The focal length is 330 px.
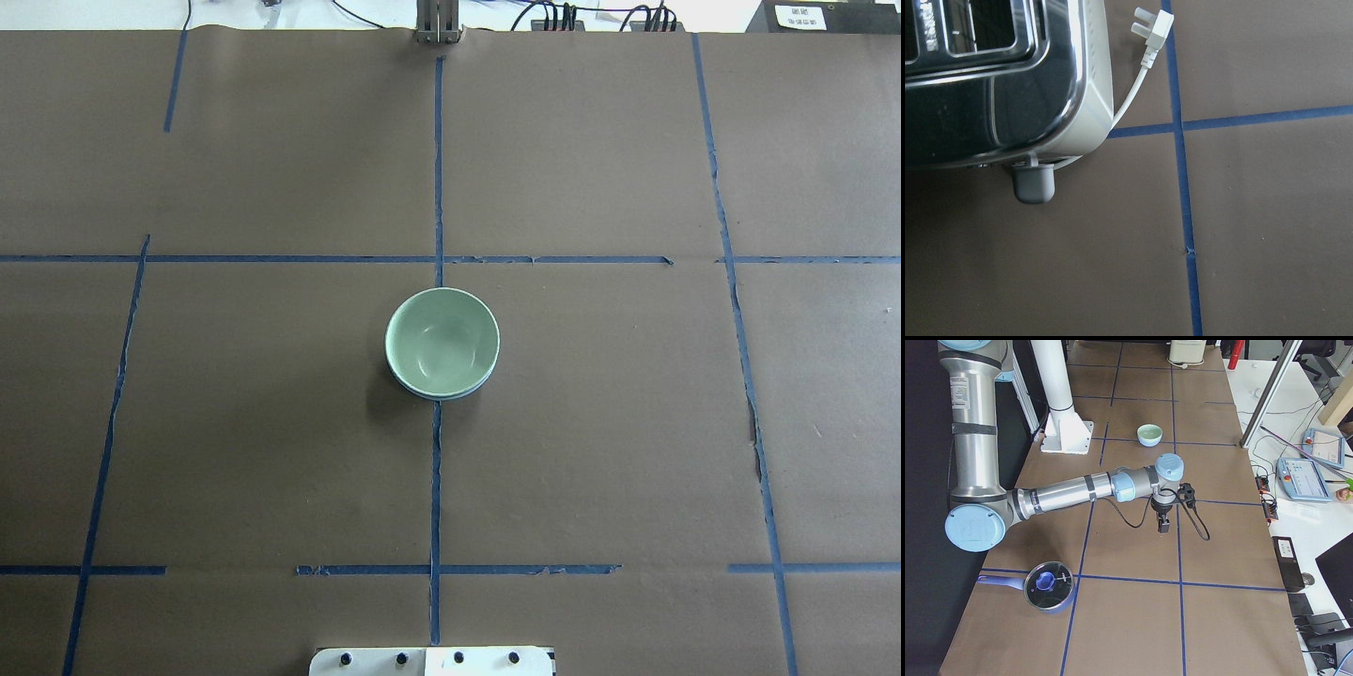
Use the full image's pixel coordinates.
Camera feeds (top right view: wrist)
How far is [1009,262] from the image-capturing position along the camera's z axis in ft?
1.172

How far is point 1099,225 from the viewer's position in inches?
13.84

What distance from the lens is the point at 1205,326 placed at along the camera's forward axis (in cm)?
34.8

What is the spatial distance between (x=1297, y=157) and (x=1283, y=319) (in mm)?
172

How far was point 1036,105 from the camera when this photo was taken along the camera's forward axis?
0.167 metres

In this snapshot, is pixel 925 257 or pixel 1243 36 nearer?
pixel 1243 36

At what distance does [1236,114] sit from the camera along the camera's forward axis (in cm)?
34.1

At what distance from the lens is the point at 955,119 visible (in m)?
0.167

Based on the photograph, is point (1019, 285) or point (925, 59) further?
point (1019, 285)

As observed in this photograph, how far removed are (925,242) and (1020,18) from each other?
0.306 m

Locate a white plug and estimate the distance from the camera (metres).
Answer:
(1153,31), 0.309 metres

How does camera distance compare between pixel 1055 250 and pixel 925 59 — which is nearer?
pixel 925 59

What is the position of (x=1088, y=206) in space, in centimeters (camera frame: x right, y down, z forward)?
(-4.4, 4.0, 35.2)

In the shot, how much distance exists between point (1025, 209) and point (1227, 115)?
238mm

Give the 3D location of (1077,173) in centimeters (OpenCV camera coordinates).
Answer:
(-5.6, 0.4, 35.1)

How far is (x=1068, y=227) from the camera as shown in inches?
13.91

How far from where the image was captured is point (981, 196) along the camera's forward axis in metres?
0.357

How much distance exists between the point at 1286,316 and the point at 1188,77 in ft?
0.898
